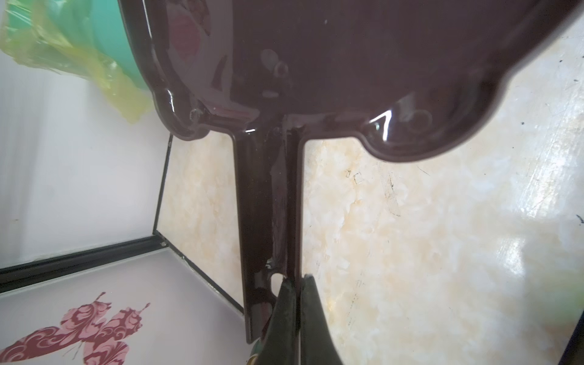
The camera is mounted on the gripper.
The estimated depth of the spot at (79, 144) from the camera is 42 centimetres.
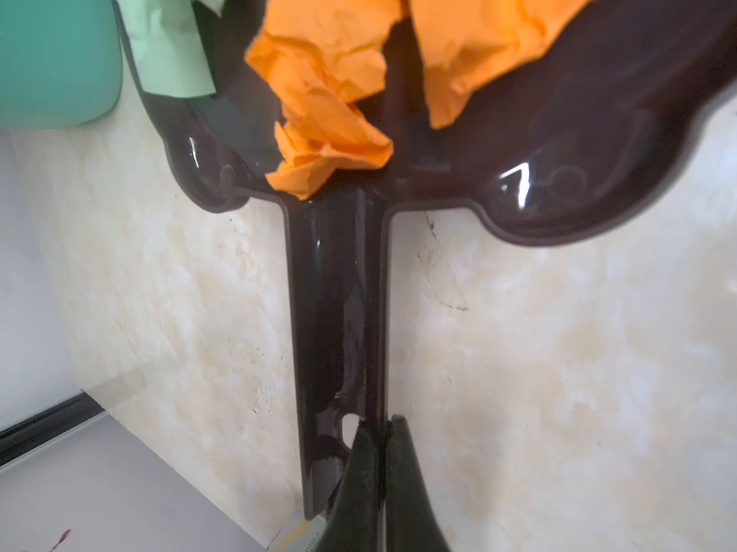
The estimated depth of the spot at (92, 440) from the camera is 47 centimetres.
